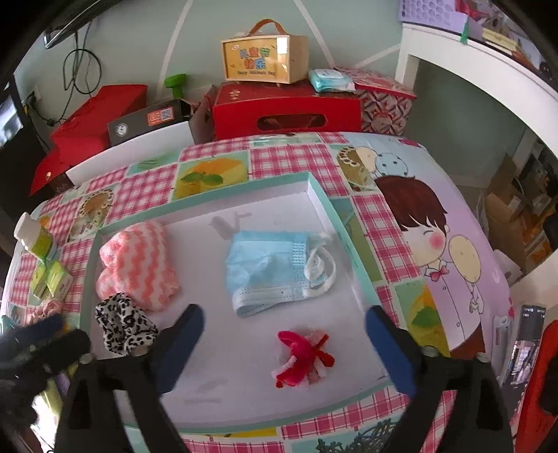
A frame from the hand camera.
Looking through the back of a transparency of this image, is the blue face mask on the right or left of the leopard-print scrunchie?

Left.

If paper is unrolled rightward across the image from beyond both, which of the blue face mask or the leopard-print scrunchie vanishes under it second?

The blue face mask.

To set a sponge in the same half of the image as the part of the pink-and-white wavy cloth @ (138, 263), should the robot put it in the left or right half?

Left.

